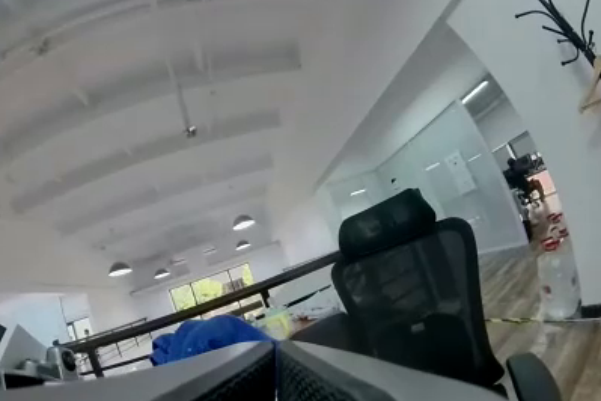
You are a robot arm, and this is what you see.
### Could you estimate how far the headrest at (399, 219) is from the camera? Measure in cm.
73.7 cm

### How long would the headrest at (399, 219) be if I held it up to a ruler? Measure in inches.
13.7 in

